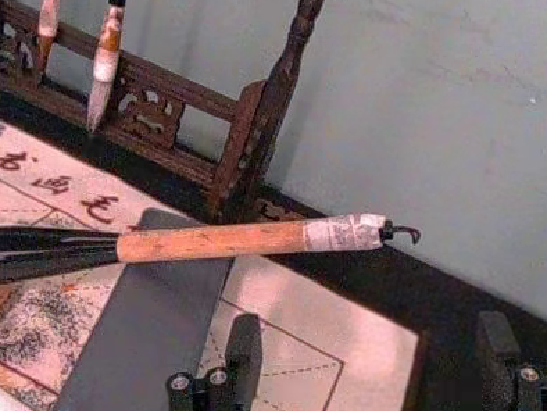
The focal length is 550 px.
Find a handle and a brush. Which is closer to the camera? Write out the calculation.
Handle: at (350, 232), depth: about 22.0 cm
Brush: at (106, 60), depth: about 30.7 cm
Compare the depths: 22.0 < 30.7
Answer: handle
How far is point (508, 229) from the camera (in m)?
0.423
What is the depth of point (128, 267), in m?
0.237
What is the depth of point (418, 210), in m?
0.437
